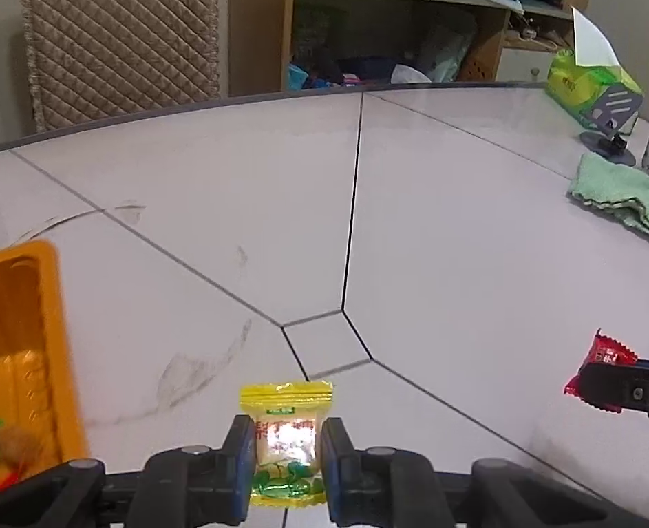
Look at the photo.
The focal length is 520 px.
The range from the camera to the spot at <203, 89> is one hundred twelve centimetres.
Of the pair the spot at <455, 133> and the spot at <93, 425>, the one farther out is the spot at <455, 133>.
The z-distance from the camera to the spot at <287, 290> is thirty-six centimetres.
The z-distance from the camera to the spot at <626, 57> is one hundred fourteen centimetres.
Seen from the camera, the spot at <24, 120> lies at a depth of one hundred twenty-one centimetres.
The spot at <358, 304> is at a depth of thirty-six centimetres.
